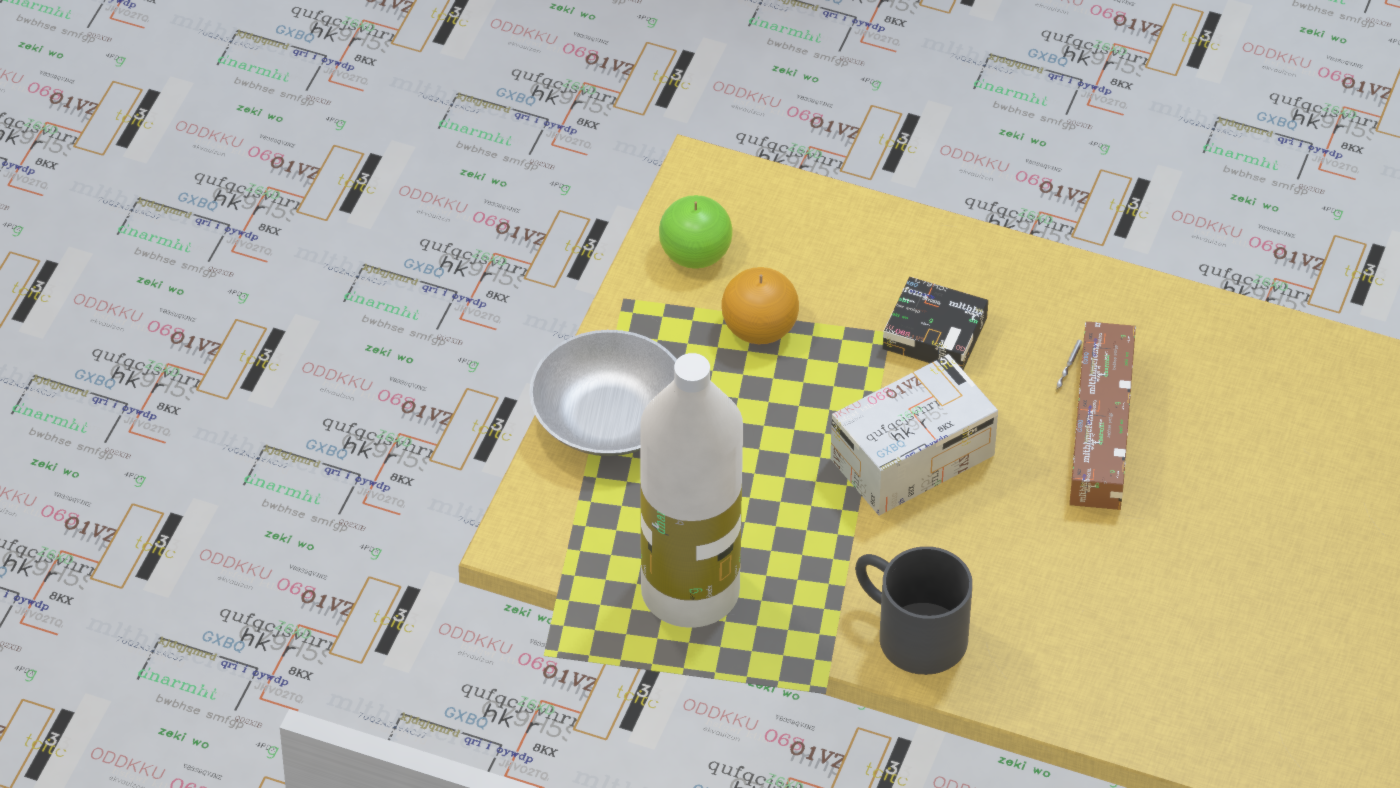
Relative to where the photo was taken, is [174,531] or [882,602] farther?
[174,531]

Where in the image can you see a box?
(913, 434)

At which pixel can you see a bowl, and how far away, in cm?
(599,389), 474.1 cm

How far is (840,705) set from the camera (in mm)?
5561

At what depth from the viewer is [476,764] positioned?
5.509m

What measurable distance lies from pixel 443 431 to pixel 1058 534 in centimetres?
130.3

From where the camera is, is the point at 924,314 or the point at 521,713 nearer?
the point at 924,314

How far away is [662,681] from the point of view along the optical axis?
557.9 centimetres

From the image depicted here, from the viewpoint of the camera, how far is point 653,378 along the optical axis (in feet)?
15.544

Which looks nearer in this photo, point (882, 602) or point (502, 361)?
point (882, 602)

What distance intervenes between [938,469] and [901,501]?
44 millimetres

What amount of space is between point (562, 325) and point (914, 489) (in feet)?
4.236

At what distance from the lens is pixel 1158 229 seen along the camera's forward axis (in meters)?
5.987

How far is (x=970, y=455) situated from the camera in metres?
4.675

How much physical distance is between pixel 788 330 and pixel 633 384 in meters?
0.152

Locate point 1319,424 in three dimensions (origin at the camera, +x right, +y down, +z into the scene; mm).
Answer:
(566, 28, 4726)

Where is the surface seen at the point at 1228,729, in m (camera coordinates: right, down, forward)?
(0.461, 0.293, 4.512)

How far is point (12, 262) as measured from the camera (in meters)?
5.945

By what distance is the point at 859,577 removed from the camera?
456.5cm
